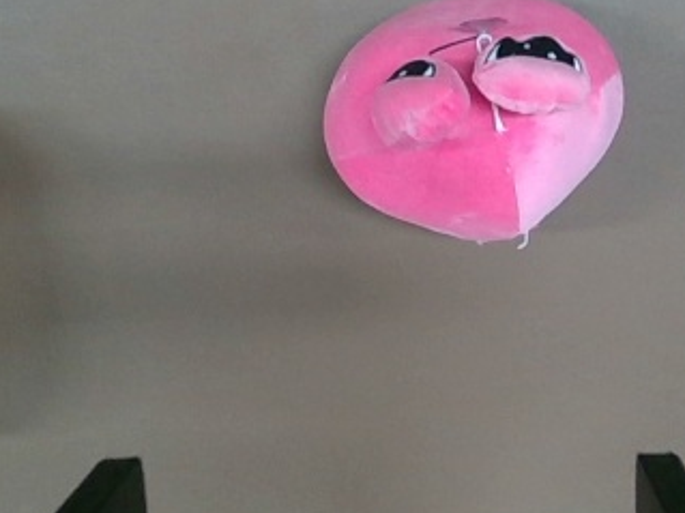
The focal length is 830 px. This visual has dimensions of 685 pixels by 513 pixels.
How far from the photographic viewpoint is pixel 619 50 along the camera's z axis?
1.806ft

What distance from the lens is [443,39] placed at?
0.455 m

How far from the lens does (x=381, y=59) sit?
18.55 inches

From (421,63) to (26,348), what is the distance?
412mm

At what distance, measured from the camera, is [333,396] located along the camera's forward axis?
0.651 m

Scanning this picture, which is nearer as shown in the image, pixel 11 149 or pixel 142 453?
pixel 11 149

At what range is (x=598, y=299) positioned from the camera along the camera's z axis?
23.69 inches

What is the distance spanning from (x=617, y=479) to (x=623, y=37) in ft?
1.104

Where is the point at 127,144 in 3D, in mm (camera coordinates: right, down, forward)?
(-154, -82, 620)

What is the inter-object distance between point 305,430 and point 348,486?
0.185 feet

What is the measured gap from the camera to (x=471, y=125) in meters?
0.430

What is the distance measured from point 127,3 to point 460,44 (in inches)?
10.44

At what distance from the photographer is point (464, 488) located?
65.7cm

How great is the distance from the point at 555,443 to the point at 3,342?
427 mm

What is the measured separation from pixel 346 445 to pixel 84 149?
29.5 centimetres

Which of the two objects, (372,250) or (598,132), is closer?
(598,132)

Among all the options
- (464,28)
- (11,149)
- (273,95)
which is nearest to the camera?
(464,28)

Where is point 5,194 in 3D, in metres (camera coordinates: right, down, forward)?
(-0.246, -0.048, 0.643)

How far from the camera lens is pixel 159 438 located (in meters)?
0.680

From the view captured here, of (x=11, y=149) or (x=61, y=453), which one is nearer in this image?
(x=11, y=149)

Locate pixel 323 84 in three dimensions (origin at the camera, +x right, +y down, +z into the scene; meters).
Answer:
(-0.013, -0.122, 0.587)

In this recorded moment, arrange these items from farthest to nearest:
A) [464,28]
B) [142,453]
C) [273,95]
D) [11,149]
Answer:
[142,453] > [11,149] > [273,95] > [464,28]

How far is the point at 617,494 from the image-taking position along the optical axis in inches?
25.27
